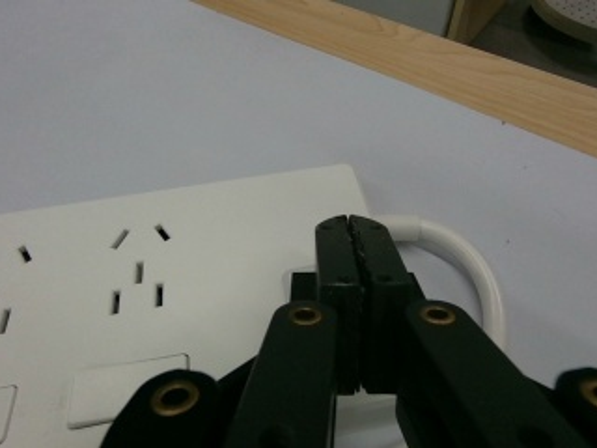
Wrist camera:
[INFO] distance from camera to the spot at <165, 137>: 20.2 centimeters.
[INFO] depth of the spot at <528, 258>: 15.3 centimeters.
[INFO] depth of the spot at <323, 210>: 13.9 centimeters.
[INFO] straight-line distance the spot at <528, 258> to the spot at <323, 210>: 8.3 centimeters.
